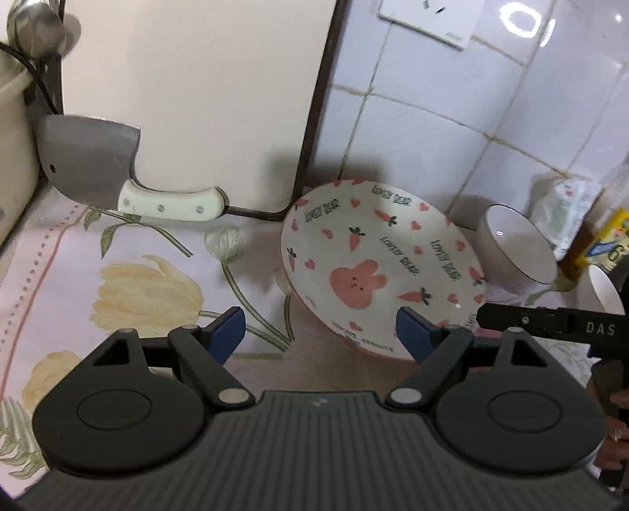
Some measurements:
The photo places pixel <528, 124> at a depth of 9.8 inches.
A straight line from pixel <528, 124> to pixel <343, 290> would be 11.0 inches long.
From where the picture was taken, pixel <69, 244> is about 8.1 inches away.
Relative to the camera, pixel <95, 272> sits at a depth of 7.9 inches.
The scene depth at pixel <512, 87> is 8.7 inches.
